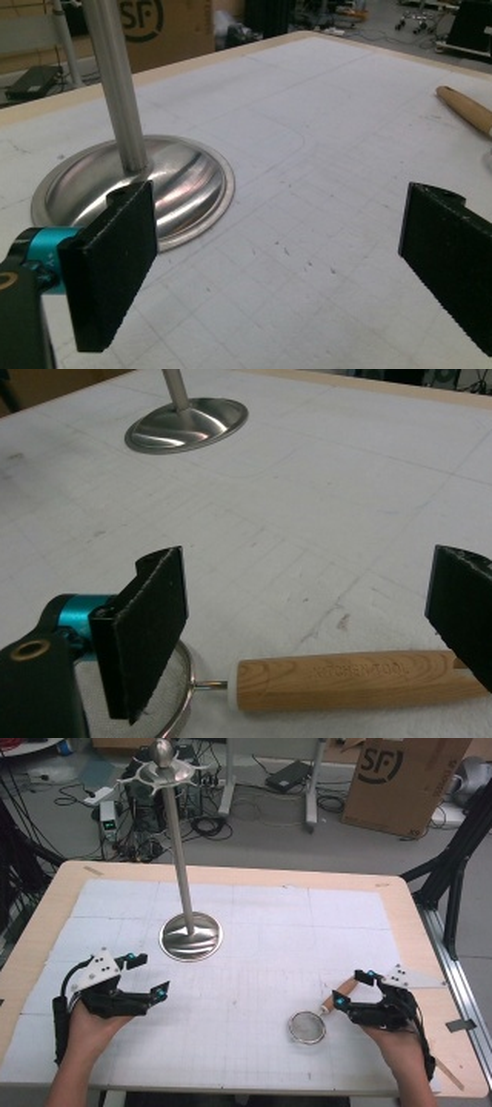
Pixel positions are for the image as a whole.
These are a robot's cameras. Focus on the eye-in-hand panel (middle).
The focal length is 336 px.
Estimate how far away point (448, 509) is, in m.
0.229
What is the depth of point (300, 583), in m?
0.199
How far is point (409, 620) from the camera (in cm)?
17.1
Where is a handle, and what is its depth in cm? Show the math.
Pixel: (346, 681)
Endpoints: (359, 652), (361, 709)
Size in pixels = √((361 - 359)² + (709 - 652)²) = 57 px
True size ≈ 2.2 cm
Depth = focal length × true size / size in pixels = 336 × 2.2 / 57 = 13.0 cm
